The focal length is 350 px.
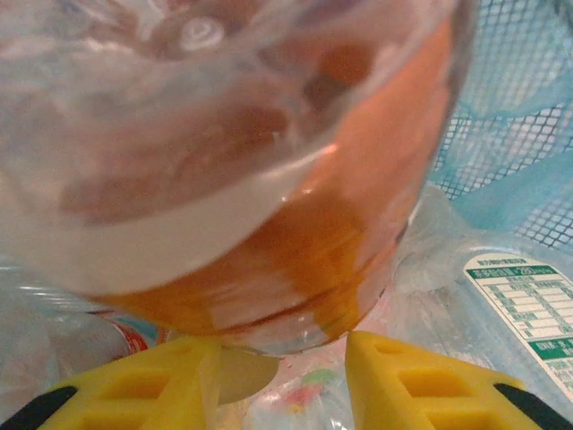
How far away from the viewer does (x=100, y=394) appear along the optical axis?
0.061m

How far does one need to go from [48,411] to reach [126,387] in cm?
1.5

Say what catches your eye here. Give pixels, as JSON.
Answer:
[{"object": "clear plastic bottle", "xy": [295, 224]}]

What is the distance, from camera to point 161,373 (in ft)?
0.228

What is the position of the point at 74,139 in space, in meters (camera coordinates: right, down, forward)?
(-0.038, -0.014, 0.064)

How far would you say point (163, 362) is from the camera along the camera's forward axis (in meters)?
0.072

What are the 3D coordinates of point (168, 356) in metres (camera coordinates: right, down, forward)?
(-0.024, 0.030, 0.075)

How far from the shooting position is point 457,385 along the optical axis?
0.215 feet

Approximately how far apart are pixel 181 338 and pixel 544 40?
325 mm

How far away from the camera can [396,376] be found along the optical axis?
6.6 cm

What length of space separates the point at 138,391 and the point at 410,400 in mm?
53

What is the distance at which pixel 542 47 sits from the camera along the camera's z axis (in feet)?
0.877

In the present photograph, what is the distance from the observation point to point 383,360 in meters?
0.072

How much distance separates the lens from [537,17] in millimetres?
242

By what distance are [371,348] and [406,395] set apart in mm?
18
